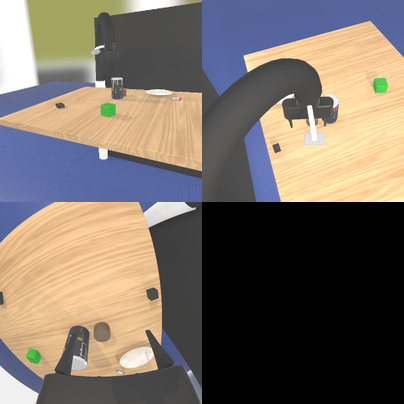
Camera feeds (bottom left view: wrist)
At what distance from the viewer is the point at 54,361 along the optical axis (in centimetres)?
40.5

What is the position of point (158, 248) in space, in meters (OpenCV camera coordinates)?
(0.352, -0.337, 0.514)

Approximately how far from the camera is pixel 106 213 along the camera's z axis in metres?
0.18

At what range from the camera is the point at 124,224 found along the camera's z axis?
0.20 metres

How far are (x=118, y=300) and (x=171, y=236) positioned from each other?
1.437 ft

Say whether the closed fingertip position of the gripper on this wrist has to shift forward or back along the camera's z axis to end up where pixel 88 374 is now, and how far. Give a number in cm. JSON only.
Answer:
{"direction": "forward", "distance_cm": 30.5}

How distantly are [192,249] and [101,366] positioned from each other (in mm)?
645

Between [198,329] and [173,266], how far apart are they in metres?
0.36

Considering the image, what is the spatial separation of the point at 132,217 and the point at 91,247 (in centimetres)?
13.2

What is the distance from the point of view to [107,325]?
0.31 metres

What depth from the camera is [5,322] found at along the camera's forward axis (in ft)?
1.02

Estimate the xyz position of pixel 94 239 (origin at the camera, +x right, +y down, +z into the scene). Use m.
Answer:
(-0.016, -0.149, 0.215)

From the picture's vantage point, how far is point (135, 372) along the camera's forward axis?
470 mm

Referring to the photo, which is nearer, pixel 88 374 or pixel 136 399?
pixel 136 399

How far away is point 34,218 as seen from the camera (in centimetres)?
17.5

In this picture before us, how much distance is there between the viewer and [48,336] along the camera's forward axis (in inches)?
13.15

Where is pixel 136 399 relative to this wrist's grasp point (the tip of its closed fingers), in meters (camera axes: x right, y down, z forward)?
(0.008, 0.026, -0.100)

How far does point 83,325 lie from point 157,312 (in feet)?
0.78

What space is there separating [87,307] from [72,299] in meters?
0.04

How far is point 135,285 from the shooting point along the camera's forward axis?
0.872ft

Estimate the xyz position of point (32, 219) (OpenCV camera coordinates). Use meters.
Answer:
(-0.188, -0.224, 0.175)
